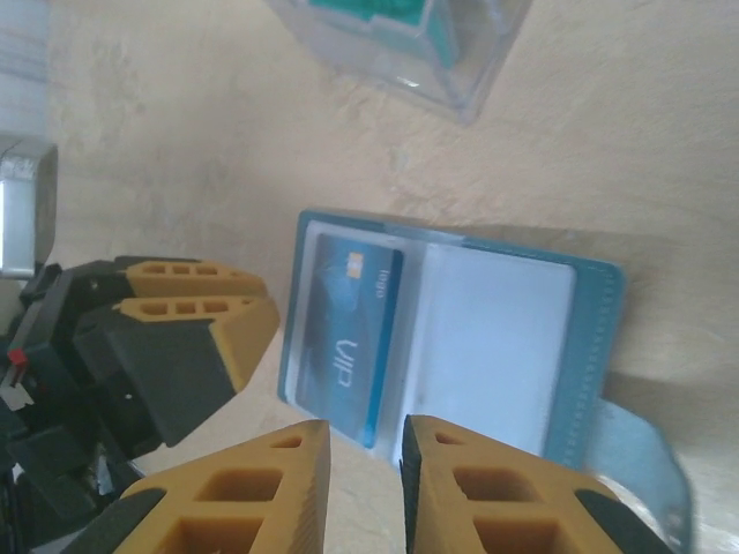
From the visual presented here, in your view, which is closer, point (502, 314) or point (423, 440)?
point (423, 440)

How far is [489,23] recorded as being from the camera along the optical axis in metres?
0.165

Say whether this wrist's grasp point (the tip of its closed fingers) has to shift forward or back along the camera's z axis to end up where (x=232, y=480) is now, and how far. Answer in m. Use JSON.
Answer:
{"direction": "back", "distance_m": 0.021}

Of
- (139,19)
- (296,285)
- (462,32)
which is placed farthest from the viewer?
(139,19)

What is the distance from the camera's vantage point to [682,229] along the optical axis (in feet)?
0.436

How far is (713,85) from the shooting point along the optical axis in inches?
5.04

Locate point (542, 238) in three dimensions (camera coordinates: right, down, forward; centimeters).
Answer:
(6.2, -1.3, 16.0)

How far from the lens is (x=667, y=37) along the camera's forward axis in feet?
0.442

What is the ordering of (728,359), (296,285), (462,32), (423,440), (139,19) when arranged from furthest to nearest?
(139,19), (296,285), (462,32), (728,359), (423,440)

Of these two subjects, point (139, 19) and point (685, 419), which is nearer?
point (685, 419)

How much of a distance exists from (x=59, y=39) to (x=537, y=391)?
625 millimetres

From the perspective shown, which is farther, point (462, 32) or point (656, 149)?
point (462, 32)

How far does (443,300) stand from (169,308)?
10.8 cm

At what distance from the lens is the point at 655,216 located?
138 mm

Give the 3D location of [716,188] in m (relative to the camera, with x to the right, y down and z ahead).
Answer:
(0.099, -0.024, 0.128)

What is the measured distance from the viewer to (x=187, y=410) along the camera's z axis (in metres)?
0.180

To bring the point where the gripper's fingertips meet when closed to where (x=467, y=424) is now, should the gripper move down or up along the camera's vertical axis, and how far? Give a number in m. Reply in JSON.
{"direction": "down", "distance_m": 0.020}

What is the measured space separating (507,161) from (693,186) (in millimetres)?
59

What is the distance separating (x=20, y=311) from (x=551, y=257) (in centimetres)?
20.0

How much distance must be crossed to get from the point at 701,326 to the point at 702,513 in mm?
54

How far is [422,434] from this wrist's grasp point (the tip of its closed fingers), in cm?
1.6

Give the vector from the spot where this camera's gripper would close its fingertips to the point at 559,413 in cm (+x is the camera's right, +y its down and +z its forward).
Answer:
(5.9, 0.9, 4.7)

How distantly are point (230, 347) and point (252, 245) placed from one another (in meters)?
0.107

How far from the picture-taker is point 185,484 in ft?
0.216

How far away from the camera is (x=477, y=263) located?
166 millimetres

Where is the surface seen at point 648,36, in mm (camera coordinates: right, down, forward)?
(86, -73, 138)

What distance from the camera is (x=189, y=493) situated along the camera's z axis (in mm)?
64
